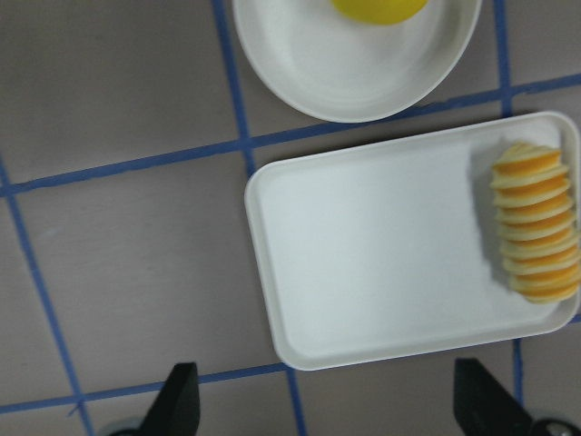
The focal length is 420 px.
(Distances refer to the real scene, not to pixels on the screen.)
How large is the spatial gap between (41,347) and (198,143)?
0.934 feet

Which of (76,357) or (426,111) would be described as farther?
(76,357)

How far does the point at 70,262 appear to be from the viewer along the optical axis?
1.410ft

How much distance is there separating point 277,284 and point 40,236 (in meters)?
0.24

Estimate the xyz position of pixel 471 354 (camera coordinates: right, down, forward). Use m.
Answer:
(0.191, 0.146, 0.449)

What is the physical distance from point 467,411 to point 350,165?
28.8 cm

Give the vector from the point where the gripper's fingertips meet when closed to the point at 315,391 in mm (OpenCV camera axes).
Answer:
(14, 133, 304)

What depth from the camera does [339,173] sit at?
1.318ft

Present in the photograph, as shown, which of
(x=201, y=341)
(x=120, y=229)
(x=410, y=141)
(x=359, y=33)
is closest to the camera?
(x=359, y=33)

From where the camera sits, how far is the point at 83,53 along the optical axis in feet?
1.24

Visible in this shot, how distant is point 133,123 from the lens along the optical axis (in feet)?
1.29

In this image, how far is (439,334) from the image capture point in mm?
443

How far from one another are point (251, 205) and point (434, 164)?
0.18 meters

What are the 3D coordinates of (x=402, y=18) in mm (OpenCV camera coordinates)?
(87, -158, 333)

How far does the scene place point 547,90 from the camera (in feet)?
1.25

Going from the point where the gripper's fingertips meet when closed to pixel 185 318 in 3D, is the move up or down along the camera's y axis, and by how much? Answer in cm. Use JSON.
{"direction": "down", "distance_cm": 4.8}

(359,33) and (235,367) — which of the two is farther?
(235,367)

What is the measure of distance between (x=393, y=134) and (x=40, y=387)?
466 mm

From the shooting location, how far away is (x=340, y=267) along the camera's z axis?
0.43m

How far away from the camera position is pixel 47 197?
413 millimetres

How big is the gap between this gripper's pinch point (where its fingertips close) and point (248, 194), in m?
0.26

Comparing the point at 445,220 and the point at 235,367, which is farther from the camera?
the point at 235,367

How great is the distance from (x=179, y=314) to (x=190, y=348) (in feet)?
0.13

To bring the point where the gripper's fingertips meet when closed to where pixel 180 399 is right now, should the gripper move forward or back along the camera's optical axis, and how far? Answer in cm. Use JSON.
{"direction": "back", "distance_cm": 3.8}

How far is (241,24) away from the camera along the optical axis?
1.138ft

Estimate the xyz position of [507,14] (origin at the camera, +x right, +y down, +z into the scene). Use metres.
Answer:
(0.187, -0.177, 0.366)

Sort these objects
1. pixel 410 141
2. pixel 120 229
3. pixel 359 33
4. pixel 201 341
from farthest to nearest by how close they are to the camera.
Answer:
pixel 201 341 > pixel 120 229 > pixel 410 141 > pixel 359 33
